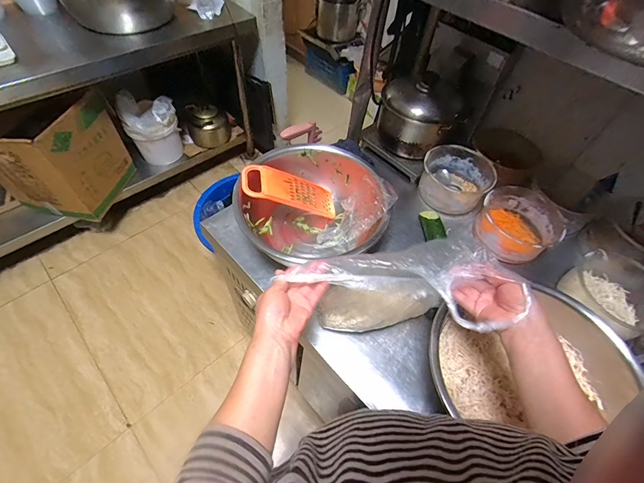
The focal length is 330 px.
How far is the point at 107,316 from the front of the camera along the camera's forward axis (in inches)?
56.45

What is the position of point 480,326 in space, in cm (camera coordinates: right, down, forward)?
(21.4, 11.6, 44.2)

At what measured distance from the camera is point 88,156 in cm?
135.7

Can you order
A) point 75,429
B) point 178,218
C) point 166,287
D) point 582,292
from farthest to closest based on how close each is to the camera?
point 178,218
point 166,287
point 75,429
point 582,292

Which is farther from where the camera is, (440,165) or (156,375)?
(156,375)

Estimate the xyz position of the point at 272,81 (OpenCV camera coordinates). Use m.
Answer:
(-0.251, -0.822, 1.672)

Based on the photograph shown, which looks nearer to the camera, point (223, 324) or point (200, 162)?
point (223, 324)

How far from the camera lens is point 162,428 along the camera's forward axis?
1.21 m

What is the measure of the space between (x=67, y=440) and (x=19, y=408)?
0.801 ft

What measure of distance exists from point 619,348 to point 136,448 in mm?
1423

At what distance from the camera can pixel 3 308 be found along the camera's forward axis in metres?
1.43

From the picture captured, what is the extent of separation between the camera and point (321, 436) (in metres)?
0.30

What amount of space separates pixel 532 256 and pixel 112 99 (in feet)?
5.59

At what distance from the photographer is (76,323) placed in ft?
4.60

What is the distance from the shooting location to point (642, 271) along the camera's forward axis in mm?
684

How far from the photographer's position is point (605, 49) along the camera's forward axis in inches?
17.14

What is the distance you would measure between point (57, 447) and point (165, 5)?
1.68m

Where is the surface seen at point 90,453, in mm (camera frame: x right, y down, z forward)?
(-805, 738, 1136)

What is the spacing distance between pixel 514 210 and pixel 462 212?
14.3 centimetres

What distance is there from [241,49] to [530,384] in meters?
1.65

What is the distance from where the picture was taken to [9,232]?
1540 mm

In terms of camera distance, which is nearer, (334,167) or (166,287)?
(334,167)

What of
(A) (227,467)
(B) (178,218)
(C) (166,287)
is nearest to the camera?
(A) (227,467)
